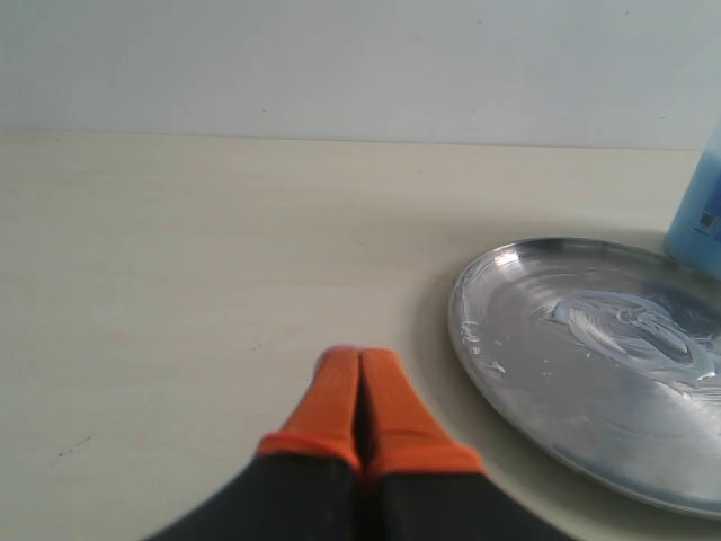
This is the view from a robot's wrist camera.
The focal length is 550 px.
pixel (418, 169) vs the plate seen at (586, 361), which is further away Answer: Pixel (418, 169)
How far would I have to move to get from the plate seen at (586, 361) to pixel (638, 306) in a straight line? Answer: 88 mm
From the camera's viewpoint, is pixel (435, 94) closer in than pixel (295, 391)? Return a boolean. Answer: False
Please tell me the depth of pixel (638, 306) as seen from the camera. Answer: 424 mm
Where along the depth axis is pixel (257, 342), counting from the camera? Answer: 369 mm
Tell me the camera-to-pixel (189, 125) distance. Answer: 642 mm
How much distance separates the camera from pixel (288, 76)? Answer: 622 mm
